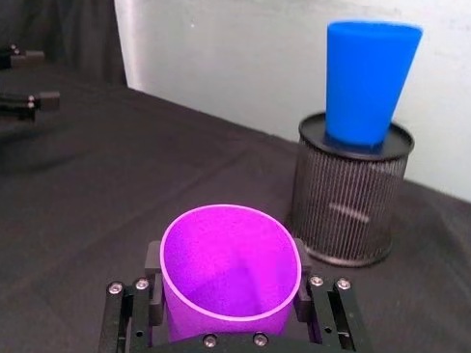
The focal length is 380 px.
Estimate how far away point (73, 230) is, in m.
0.33
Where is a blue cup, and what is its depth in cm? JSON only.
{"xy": [371, 54], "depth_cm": 24.3}
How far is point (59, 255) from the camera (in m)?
0.30
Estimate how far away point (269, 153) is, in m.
0.46
